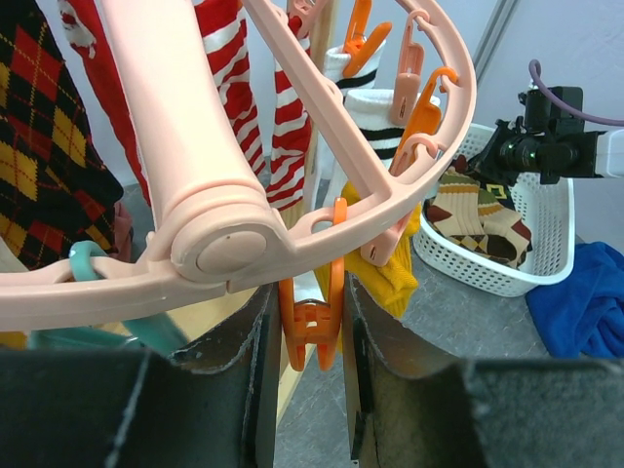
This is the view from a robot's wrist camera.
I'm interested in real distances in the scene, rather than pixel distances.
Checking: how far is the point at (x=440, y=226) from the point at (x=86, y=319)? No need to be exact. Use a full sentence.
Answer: In the real scene, the point at (x=440, y=226) and the point at (x=86, y=319) are separated by 0.62 metres, point to point.
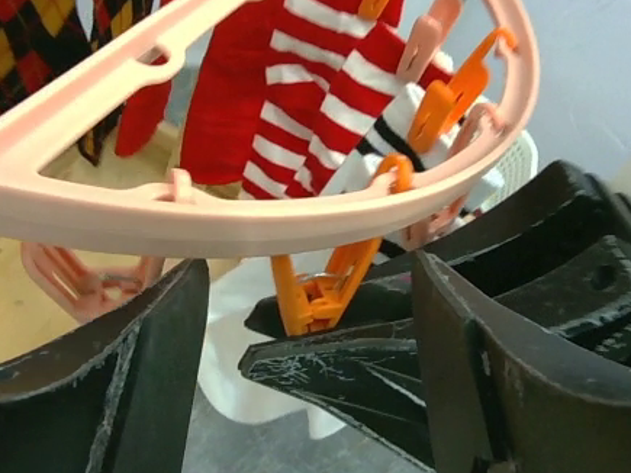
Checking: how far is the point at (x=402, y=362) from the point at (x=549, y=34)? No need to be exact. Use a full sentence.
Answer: In the real scene, the point at (x=402, y=362) and the point at (x=549, y=34) are separated by 0.83 metres, point to point.
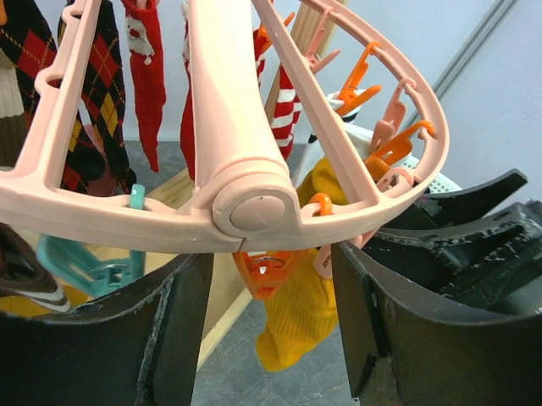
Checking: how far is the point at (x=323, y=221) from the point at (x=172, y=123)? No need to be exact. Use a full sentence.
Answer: In the real scene, the point at (x=323, y=221) and the point at (x=172, y=123) are separated by 0.65 metres, point to point.
